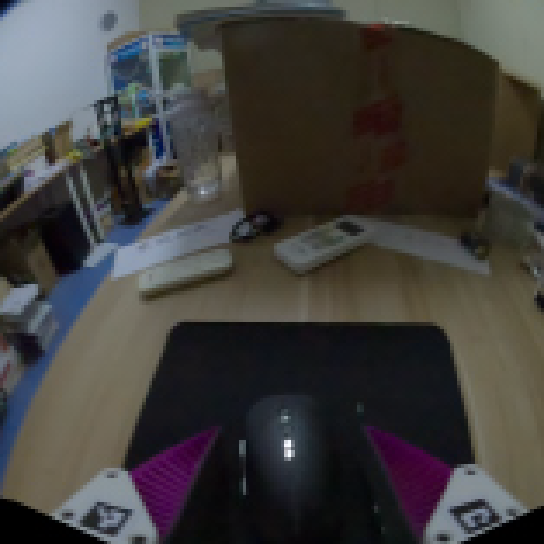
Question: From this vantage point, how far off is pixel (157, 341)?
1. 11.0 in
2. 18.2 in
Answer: 1

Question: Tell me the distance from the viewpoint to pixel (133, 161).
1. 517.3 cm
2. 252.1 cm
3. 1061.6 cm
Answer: 2

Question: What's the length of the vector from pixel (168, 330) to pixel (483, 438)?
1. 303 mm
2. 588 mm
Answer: 1

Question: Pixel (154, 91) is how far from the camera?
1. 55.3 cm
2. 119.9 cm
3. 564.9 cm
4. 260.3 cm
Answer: 4

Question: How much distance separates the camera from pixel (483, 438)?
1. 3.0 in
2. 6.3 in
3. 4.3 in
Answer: 2

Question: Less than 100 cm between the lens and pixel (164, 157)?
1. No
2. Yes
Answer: 1

